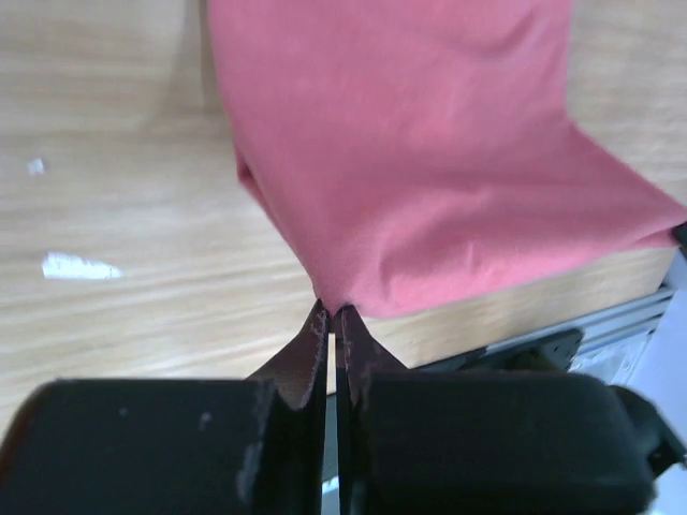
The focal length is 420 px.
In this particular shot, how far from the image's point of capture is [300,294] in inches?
11.51

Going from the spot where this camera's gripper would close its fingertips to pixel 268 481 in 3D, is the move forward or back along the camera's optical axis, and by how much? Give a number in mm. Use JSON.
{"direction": "back", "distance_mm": 112}

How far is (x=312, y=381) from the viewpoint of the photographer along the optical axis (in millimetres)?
81

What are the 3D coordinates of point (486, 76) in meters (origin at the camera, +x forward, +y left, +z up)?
(0.269, -0.092, 0.118)

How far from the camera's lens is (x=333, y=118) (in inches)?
9.15

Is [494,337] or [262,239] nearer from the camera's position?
[262,239]

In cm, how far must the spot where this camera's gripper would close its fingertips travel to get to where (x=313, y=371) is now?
6.4

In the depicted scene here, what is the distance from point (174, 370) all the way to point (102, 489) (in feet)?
0.871

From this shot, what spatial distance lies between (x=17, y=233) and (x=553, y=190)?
12.01 inches

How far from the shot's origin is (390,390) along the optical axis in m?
0.034

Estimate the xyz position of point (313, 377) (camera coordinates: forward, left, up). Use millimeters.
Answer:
(83, 6, -23)

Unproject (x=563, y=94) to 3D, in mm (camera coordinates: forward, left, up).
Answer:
(308, -161, 122)

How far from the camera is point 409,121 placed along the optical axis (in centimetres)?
25.6

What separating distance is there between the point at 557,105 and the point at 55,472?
0.356 m

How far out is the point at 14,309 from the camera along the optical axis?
0.692ft

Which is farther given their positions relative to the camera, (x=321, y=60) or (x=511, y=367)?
(x=511, y=367)

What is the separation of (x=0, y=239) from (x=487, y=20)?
0.950 feet

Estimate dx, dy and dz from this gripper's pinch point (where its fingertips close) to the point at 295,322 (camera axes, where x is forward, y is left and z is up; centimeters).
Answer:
(15.2, 3.1, -2.6)

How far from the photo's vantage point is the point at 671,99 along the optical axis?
396mm

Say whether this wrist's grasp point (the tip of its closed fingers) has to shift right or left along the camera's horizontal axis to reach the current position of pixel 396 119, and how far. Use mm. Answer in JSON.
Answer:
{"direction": "right", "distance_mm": 34}

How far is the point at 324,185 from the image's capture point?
0.228m

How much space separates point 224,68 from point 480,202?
0.543ft

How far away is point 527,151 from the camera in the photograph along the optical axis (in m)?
0.297

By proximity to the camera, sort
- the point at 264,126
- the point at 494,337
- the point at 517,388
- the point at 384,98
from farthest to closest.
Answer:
1. the point at 494,337
2. the point at 384,98
3. the point at 264,126
4. the point at 517,388

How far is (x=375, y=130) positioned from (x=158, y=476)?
23.7 centimetres

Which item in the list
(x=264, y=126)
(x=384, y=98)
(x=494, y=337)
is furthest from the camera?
(x=494, y=337)
